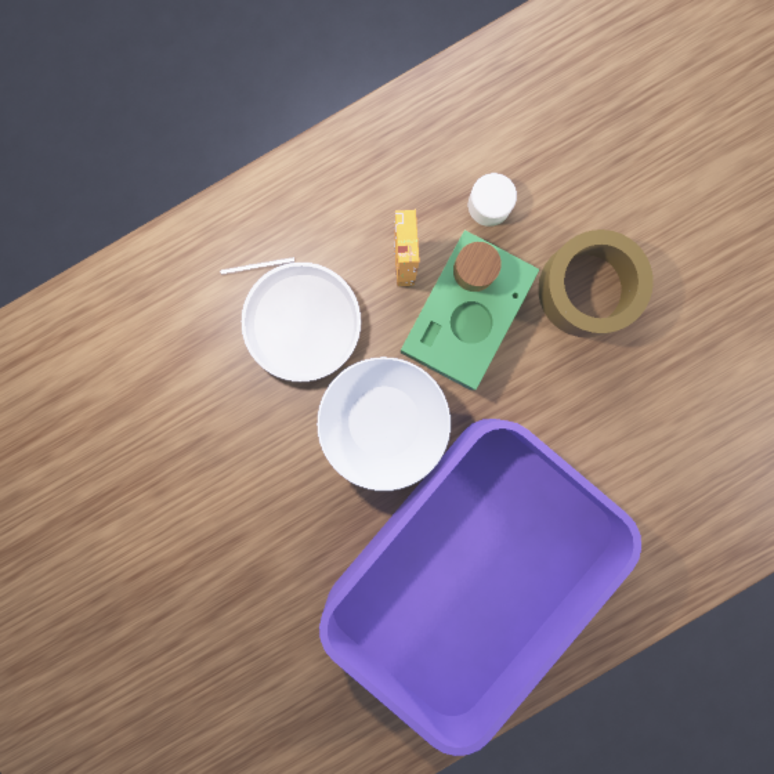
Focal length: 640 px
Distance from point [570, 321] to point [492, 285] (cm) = 8.7cm
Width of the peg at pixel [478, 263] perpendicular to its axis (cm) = 4.4cm
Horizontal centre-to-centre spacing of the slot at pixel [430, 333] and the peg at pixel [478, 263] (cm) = 7.9cm
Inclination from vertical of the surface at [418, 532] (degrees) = 90°
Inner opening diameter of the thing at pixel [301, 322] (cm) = 11.8cm
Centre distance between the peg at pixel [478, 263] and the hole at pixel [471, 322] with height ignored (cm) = 5.4cm
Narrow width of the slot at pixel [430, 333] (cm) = 1.3cm
